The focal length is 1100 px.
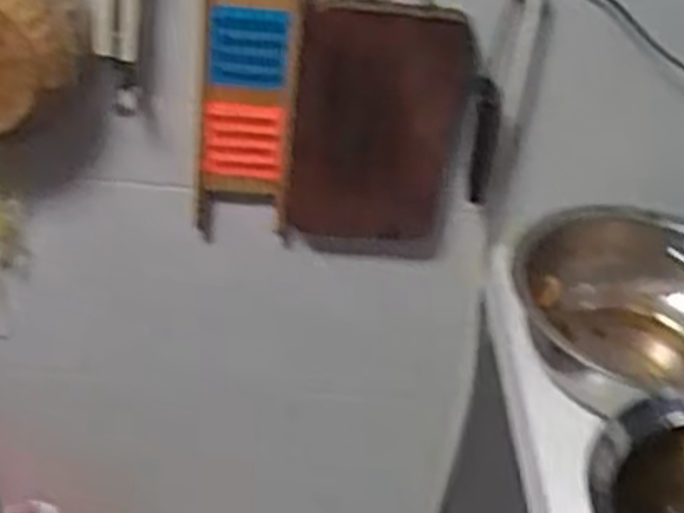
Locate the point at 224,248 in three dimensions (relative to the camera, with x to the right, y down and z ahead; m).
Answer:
(-0.138, -0.010, 1.298)

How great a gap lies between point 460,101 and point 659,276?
0.946 feet

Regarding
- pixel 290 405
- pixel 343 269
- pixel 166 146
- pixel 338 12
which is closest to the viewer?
pixel 338 12

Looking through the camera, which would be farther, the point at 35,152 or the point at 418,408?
the point at 418,408

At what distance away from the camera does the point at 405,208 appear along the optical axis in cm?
123.8

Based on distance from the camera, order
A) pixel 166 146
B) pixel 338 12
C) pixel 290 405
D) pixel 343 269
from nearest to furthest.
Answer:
pixel 338 12 < pixel 166 146 < pixel 343 269 < pixel 290 405

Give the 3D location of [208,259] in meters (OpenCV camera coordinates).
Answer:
(-0.159, 0.004, 1.306)

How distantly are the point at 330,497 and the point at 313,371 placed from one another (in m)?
0.23

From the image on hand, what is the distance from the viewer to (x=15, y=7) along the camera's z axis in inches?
39.19

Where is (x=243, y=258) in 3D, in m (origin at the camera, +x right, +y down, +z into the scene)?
(-0.117, 0.002, 1.303)

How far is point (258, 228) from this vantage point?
50.26 inches

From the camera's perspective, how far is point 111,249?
1.31 meters

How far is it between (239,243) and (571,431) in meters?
0.43

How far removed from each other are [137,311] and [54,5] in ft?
1.50

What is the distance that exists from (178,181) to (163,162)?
3.1 centimetres

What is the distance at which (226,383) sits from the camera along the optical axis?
1434 millimetres

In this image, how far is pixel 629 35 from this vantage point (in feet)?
3.69

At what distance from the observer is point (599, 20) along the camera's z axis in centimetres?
110.7

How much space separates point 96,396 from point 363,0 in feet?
2.19

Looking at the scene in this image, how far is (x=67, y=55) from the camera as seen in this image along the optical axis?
1050mm

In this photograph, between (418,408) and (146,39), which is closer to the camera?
(146,39)

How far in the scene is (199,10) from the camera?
3.569 ft

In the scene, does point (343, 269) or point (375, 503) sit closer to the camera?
point (343, 269)
